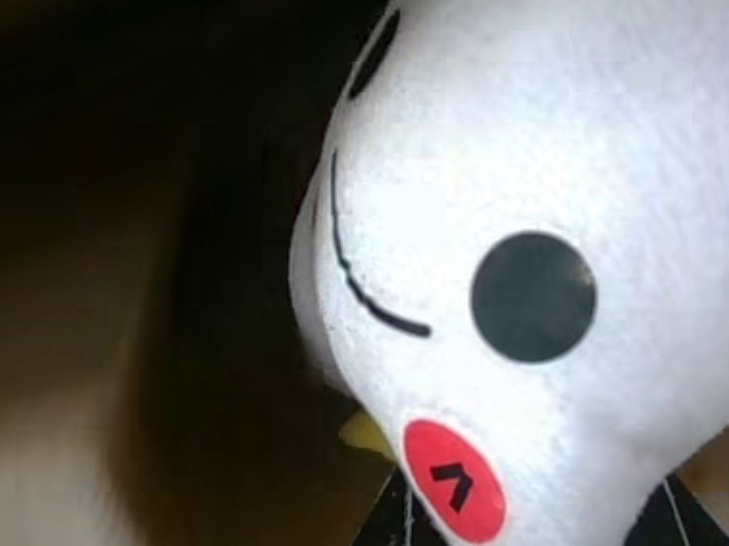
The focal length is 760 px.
Question: Along the viewing direction, how far away is the surface at (699, 350)? Roughly is fine.
Answer: About 2 inches.

Question: How far from the camera would you say the surface at (345, 156) is? Roughly is fine.
Answer: About 3 inches.

Question: Give the depth of the surface at (706, 172) relative to the camera. Roughly is fine.
Answer: About 2 inches.

Question: what depth is the surface at (352, 185) at
Roughly is fine.
Answer: About 3 inches.

